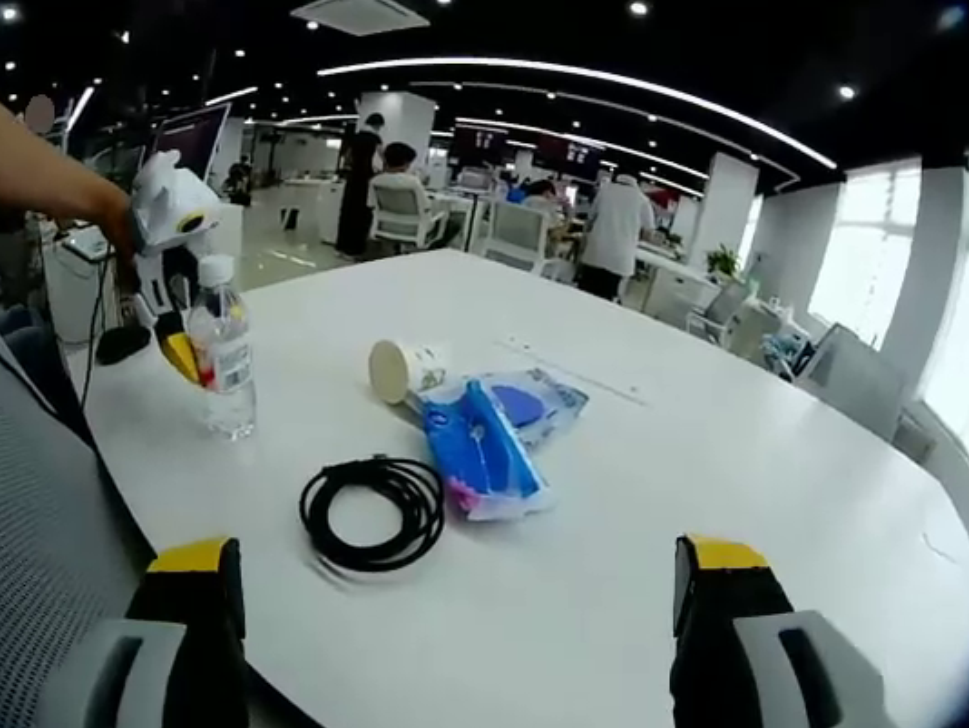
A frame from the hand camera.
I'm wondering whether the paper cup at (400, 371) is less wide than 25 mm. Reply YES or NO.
NO
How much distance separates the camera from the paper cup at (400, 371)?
417 mm
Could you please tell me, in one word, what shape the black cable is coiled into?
Circle
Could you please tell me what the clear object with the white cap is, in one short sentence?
It is a plastic bottle.
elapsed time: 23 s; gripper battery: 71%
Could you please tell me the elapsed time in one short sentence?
The elapsed time is 23 seconds.
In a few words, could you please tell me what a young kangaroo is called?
It's called a joey.
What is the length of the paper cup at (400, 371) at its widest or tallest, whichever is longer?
95 mm
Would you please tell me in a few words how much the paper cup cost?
Sorry, I can't tell.
